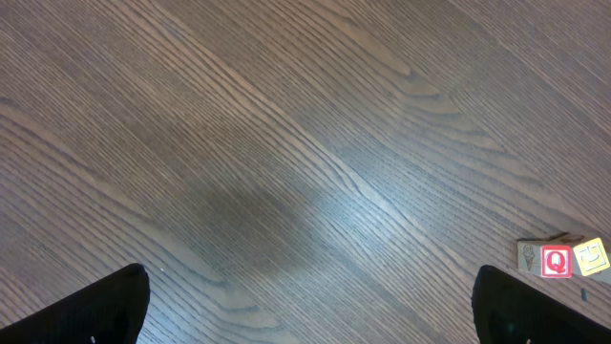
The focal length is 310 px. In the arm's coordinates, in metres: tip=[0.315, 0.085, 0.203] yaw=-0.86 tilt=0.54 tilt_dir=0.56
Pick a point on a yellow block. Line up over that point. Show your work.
Yellow block: at (590, 254)
Where the gripper would land: (286, 224)
Error right in the picture ≈ 0.289 m
Error up in the picture ≈ -0.026 m
Picture right, in the arm's axes = (cos(yaw), sin(yaw)) = (cos(-0.86), sin(-0.86)) = (0.652, -0.758)
Picture up, in the arm's axes = (-sin(yaw), cos(yaw)) = (0.758, 0.652)
Move = error right × picture right + error up × picture up = 0.289 × (0.652, -0.758) + (-0.026) × (0.758, 0.652) = (0.169, -0.236) m
Target = tip + move = (0.315, 0.085) + (0.169, -0.236) = (0.484, -0.151) m
Distance to move = √(0.169² + (-0.236)²) = 0.290 m
Lined up already (within 0.02 m)? 0.290 ≥ 0.02, so no
